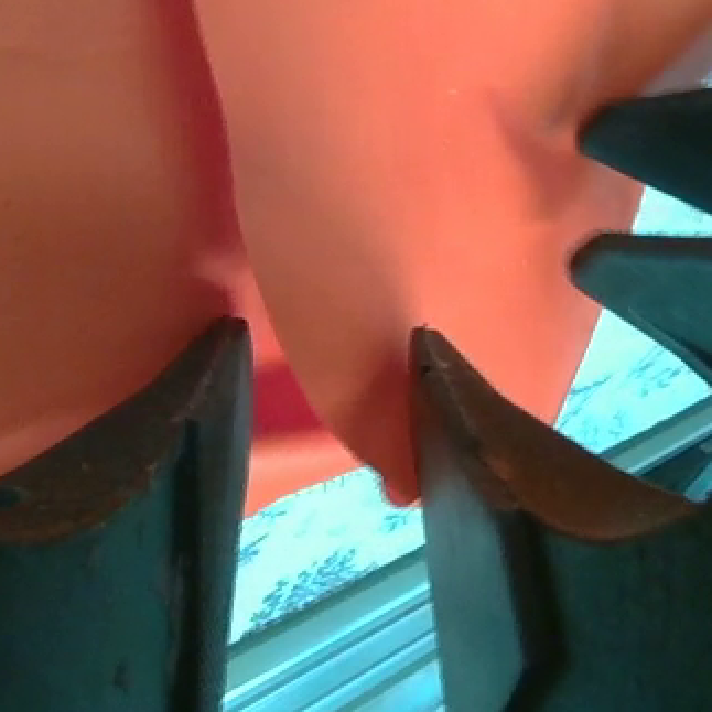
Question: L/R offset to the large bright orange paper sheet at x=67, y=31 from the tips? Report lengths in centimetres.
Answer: left 3 centimetres

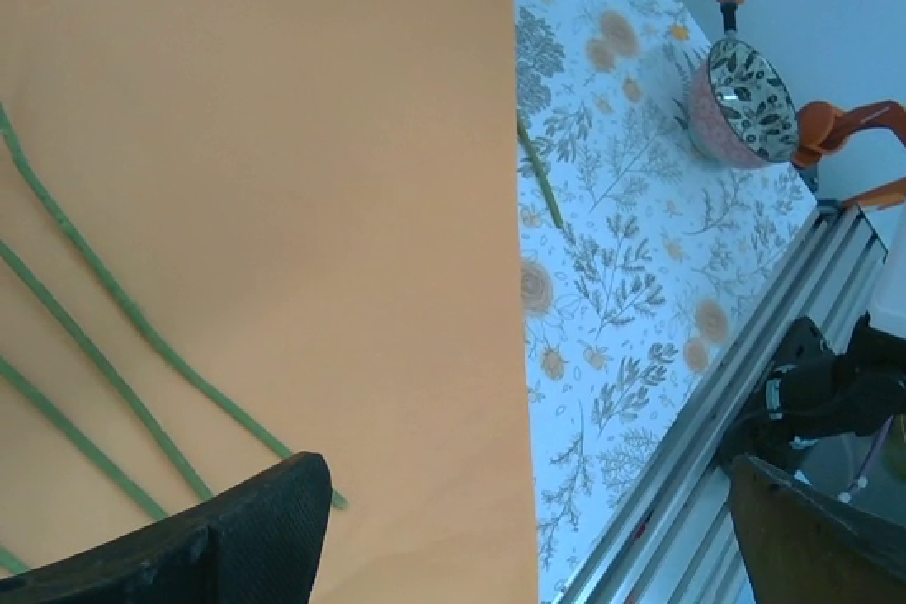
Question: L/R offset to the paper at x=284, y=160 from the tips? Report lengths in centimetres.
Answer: left 14 centimetres

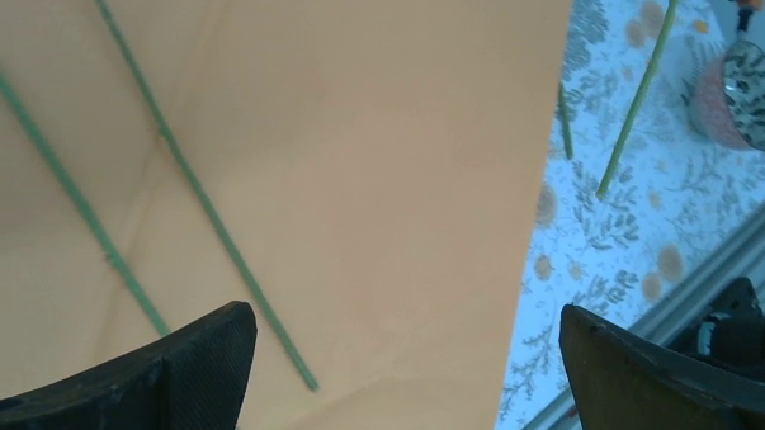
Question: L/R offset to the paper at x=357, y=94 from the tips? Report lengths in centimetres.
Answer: left 4 centimetres

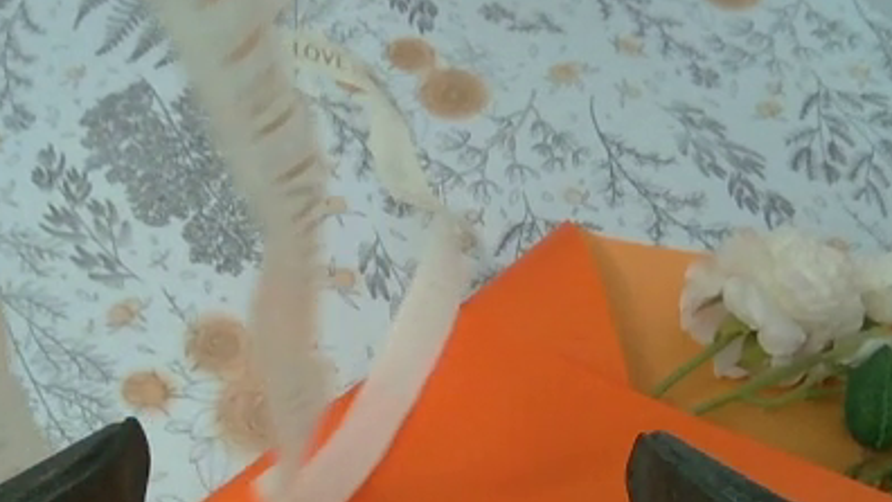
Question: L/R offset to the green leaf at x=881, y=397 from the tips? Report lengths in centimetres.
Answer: right 20 centimetres

